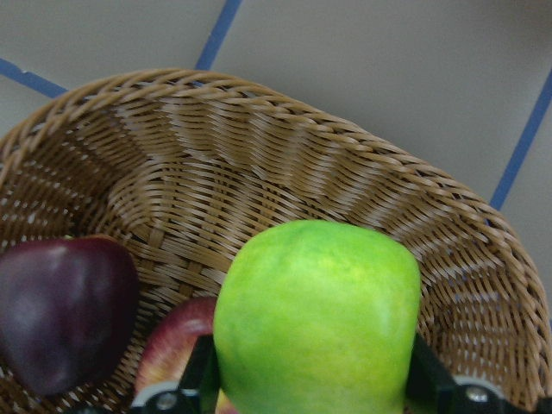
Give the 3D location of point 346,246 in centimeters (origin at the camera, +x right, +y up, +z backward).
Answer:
(2.3, -1.5, -14.3)

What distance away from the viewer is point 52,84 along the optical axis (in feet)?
0.885

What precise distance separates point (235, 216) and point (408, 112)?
0.474ft

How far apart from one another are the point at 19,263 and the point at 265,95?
152 mm

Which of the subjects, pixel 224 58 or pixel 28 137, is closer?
pixel 28 137

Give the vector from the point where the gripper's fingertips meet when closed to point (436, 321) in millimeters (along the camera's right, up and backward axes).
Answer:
(99, -23, -121)

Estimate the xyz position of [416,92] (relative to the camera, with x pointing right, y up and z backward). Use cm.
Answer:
(9.7, 8.0, -28.7)

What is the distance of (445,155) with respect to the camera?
28.9cm

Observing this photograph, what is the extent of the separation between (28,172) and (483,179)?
0.294m

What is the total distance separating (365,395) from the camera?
5.10 inches

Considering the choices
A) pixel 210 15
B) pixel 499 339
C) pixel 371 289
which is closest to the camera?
pixel 371 289

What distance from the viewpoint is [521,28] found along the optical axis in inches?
11.43

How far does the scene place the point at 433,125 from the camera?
288 mm

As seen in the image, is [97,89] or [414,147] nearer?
[97,89]

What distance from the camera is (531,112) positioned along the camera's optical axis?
29.2 centimetres

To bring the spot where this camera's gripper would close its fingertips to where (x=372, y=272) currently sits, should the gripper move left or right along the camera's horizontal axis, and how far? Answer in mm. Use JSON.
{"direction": "right", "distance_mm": 20}

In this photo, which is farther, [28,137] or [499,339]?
[499,339]

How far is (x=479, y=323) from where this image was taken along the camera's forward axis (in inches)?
10.06

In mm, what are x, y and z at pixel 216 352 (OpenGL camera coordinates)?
(-23, -53, -143)

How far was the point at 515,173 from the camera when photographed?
0.293 metres

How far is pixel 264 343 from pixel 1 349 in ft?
0.502

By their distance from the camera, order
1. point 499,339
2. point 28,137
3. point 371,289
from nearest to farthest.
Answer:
point 371,289, point 28,137, point 499,339

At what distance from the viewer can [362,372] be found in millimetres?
128

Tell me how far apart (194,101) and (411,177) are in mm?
127

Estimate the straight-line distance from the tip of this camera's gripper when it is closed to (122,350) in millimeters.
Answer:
117

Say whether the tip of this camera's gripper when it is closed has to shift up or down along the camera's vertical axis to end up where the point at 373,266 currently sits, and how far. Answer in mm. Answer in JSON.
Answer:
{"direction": "up", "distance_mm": 39}

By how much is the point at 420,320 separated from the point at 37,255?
0.796ft
